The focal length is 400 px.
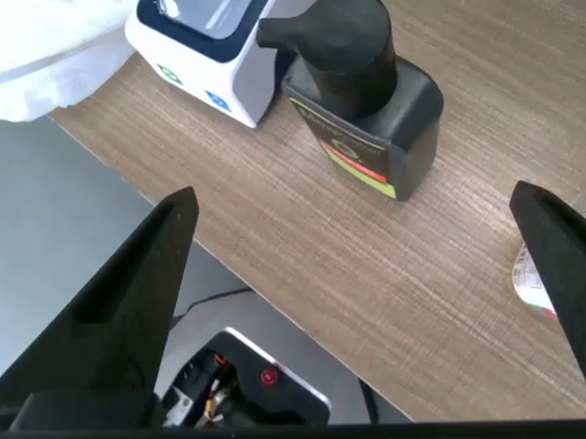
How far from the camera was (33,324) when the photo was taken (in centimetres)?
123.9

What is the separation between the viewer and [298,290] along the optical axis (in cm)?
26.1

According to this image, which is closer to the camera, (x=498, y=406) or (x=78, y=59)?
(x=498, y=406)

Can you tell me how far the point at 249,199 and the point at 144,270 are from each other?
0.19 m

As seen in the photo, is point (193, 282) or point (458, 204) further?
point (193, 282)

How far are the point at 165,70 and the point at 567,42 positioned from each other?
27.0 cm

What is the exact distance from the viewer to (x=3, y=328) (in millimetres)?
1264

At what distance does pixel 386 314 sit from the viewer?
0.798ft

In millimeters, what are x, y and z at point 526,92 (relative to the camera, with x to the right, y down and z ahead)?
(149, -81, 241)

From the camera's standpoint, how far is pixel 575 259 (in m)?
0.09

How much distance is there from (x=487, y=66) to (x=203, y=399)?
0.81 metres

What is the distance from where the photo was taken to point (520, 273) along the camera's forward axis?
0.655 ft

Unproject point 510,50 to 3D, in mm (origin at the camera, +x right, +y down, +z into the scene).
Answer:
(143, -111, 249)

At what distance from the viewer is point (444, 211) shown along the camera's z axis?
243mm

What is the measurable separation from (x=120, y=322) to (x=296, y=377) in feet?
2.43

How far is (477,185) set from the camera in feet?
0.79

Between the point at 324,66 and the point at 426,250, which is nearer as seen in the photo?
the point at 324,66

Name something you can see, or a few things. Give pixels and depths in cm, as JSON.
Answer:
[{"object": "black bottle", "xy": [366, 104], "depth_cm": 15.2}]
